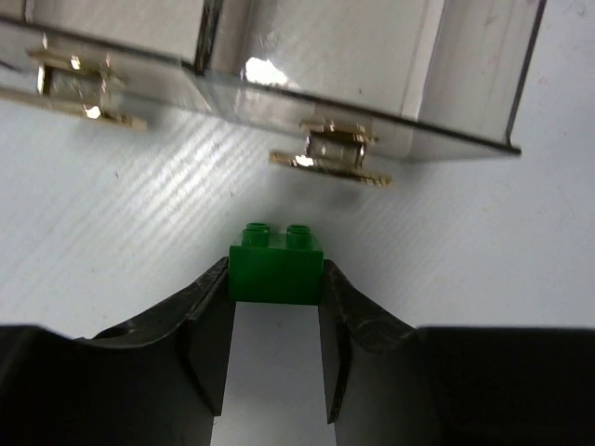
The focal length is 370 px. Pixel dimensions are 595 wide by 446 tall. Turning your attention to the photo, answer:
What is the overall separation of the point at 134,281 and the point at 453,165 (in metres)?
0.142

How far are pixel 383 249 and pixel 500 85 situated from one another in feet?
0.256

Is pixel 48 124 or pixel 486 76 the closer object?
pixel 486 76

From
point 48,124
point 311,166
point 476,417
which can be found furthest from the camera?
point 48,124

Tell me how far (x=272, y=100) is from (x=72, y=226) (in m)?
0.107

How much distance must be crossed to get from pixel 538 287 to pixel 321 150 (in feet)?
0.414

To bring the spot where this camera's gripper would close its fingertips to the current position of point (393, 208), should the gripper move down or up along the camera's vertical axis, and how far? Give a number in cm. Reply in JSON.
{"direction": "up", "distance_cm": 2.4}

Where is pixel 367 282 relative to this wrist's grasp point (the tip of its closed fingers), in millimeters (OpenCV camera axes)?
(39, 8, 9)

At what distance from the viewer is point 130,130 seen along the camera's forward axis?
0.143m

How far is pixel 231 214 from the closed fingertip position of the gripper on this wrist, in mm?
29

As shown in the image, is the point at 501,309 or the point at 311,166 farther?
the point at 501,309

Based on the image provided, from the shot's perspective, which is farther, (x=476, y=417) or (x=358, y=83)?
(x=358, y=83)

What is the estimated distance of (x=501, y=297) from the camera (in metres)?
0.163

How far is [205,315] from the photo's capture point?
0.304 feet

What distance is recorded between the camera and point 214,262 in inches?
5.99

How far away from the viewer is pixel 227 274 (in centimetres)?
12.3

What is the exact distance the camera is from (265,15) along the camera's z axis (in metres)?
0.140

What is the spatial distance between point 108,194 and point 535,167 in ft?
0.590

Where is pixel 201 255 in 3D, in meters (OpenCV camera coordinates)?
(-0.037, 0.012, 0.151)

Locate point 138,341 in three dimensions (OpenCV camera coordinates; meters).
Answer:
(-0.028, 0.021, 0.066)

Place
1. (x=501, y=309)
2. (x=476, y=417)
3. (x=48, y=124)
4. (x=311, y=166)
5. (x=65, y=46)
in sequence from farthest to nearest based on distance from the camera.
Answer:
(x=501, y=309) > (x=48, y=124) > (x=311, y=166) > (x=65, y=46) > (x=476, y=417)

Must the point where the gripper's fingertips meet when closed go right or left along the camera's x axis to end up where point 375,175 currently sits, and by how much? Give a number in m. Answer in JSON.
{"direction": "right", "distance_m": 0.030}

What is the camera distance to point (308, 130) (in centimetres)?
10.9

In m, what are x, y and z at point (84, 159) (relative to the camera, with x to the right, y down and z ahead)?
(-0.081, -0.026, 0.143)

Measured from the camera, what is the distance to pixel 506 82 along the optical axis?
0.095 meters

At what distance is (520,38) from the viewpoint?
93mm

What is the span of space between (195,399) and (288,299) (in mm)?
45
